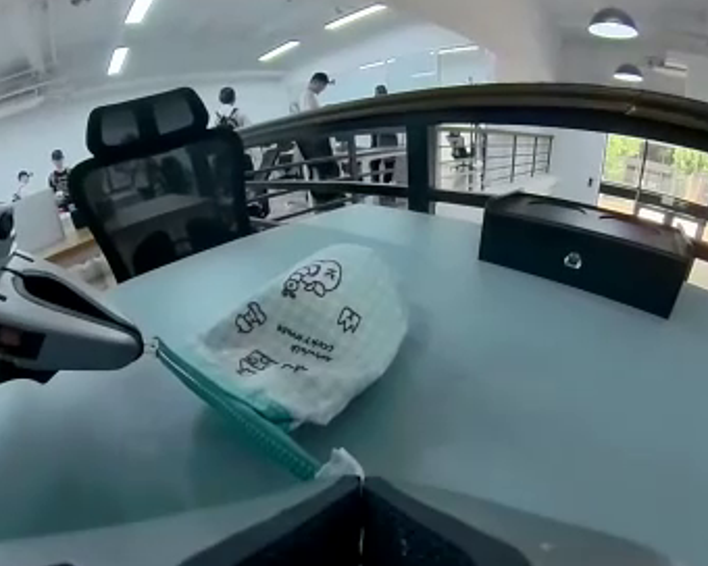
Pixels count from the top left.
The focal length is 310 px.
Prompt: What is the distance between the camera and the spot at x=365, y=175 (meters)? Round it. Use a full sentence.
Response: From where the picture was taken, the spot at x=365, y=175 is about 3.03 m away.

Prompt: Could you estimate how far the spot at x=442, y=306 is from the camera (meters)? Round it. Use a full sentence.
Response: Along the camera's viewing axis, the spot at x=442, y=306 is 0.32 m out.

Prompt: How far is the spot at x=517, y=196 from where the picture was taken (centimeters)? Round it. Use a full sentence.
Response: The camera sees the spot at x=517, y=196 at a depth of 47 cm.

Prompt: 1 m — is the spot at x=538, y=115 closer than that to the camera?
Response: Yes.

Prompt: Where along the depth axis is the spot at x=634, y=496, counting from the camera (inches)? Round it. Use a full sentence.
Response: The z-distance from the camera to the spot at x=634, y=496 is 5 in.

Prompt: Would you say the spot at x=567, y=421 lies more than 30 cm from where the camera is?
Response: No.

